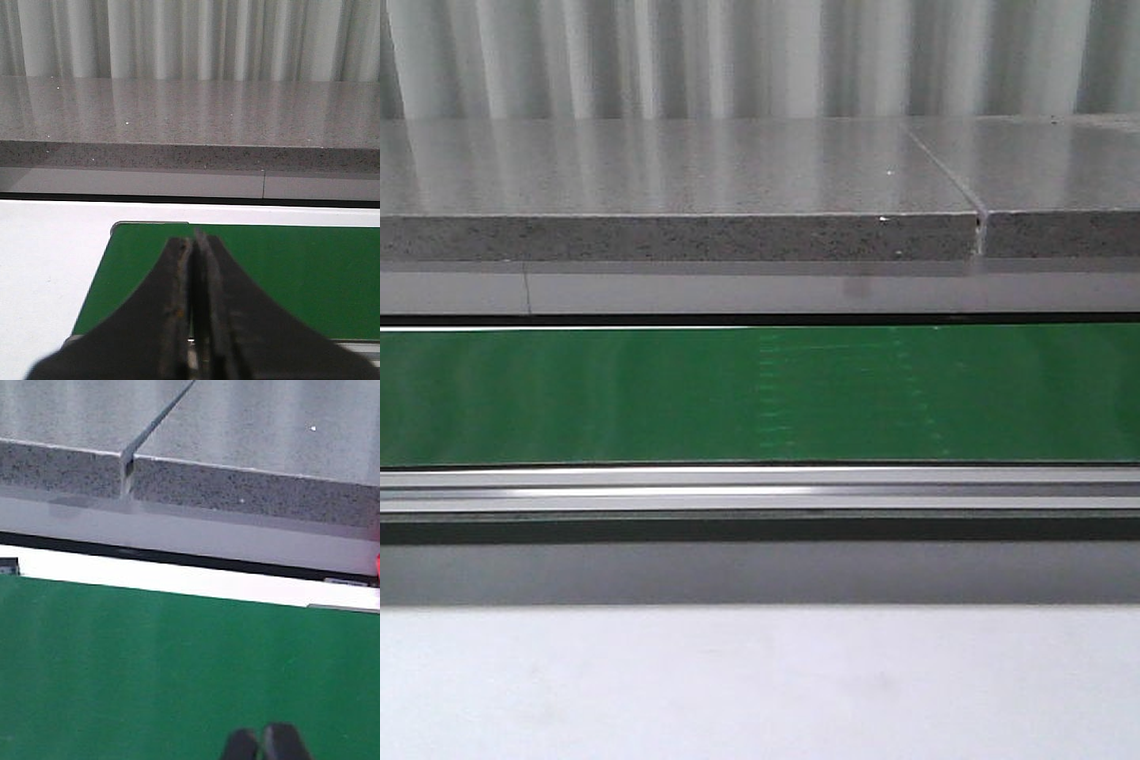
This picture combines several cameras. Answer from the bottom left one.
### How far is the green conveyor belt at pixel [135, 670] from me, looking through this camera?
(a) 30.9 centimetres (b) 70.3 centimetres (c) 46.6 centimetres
a

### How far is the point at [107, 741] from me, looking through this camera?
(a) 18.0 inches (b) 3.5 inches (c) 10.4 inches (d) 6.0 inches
c

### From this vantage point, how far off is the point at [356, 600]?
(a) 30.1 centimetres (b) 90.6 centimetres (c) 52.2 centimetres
c

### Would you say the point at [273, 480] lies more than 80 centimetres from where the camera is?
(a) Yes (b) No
b

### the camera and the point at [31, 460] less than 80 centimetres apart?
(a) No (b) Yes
b

